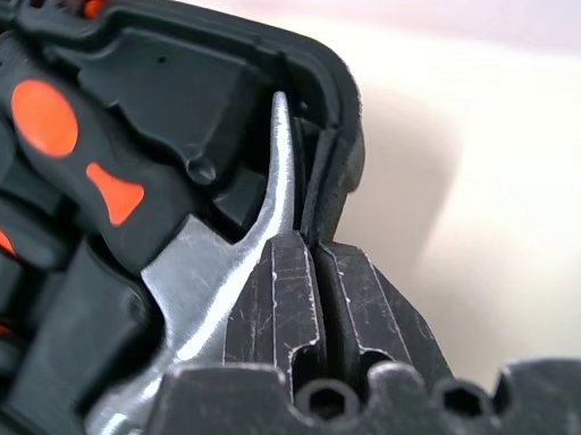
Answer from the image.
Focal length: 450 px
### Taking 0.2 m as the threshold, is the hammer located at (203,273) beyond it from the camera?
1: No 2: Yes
1

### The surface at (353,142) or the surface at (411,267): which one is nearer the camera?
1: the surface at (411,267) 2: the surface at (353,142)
2

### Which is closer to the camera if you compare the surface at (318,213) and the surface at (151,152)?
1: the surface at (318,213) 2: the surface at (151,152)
1

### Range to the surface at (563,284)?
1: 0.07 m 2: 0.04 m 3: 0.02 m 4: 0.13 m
4

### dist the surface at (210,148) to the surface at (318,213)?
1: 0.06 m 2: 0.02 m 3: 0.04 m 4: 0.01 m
3

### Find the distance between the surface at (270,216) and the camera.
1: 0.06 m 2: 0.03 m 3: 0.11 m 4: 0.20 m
3

